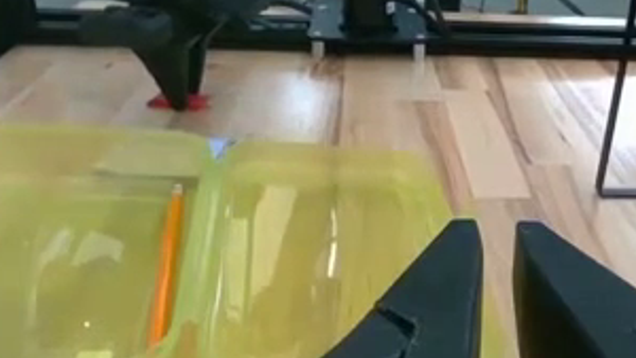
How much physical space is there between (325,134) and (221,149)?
111 mm

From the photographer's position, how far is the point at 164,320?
37.3 centimetres

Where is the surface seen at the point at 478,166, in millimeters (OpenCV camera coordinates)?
(123, -10, 514)

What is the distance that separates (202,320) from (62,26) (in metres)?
0.50

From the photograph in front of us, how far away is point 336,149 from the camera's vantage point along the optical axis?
48.9cm

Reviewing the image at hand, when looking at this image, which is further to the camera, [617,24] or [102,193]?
[617,24]

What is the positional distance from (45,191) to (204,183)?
4.22 inches

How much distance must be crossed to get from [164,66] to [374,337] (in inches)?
21.01

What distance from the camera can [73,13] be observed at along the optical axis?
775 mm

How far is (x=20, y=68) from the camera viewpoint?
696mm

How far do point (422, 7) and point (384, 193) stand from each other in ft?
1.16

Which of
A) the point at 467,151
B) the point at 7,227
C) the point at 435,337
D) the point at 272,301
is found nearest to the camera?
the point at 435,337

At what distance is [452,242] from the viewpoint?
3.72 inches

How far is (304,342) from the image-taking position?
1.181 ft

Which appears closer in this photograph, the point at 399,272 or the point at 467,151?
the point at 399,272

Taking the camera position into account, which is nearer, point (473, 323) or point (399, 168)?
point (473, 323)

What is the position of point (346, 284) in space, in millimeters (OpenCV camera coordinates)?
(18, 60, 399)

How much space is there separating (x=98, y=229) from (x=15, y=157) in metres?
0.07

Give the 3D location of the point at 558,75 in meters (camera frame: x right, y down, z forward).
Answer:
(0.256, -0.110, 0.694)

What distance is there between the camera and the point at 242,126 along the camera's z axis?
58.2cm

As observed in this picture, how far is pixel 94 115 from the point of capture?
59.8cm

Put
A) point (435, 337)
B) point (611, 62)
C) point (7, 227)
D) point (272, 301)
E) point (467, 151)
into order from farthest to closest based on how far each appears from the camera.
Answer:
1. point (611, 62)
2. point (467, 151)
3. point (7, 227)
4. point (272, 301)
5. point (435, 337)

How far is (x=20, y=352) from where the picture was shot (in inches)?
14.13
